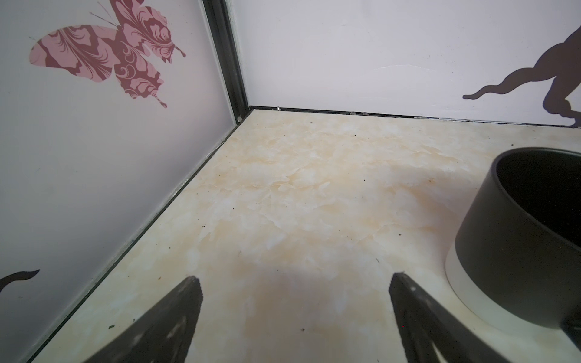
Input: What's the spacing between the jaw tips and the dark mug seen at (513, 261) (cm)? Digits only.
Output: 13.4
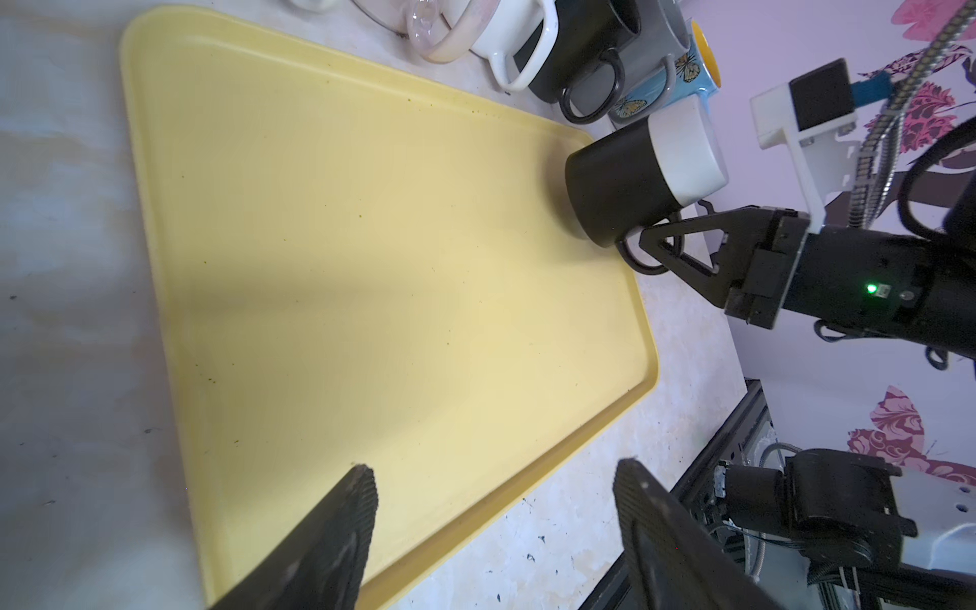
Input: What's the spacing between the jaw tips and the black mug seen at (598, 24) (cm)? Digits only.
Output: 34.1
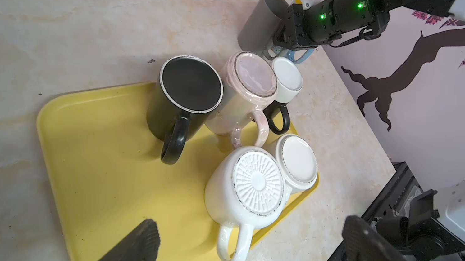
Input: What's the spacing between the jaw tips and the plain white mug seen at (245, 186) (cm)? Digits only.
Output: 15.4
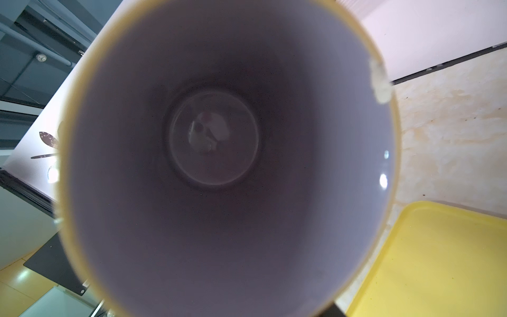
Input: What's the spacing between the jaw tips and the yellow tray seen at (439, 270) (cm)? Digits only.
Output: 33.6
